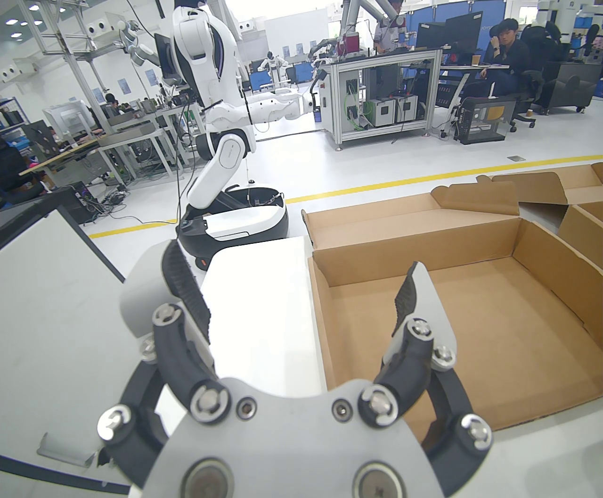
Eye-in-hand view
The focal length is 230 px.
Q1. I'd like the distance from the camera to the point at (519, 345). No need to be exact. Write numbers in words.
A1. Twenty-four centimetres

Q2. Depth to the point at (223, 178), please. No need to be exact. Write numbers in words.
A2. One hundred twenty-eight centimetres

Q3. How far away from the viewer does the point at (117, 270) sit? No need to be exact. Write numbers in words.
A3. Fifty-one centimetres

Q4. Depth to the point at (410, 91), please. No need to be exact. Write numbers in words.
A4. Two hundred eighty-five centimetres

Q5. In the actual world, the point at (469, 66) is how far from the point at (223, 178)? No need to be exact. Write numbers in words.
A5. Two hundred seventy-eight centimetres

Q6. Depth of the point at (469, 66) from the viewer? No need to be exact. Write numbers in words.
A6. Two hundred eleven centimetres

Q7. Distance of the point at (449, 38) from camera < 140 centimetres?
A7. Nope

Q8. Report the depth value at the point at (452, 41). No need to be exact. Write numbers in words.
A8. Two hundred nineteen centimetres

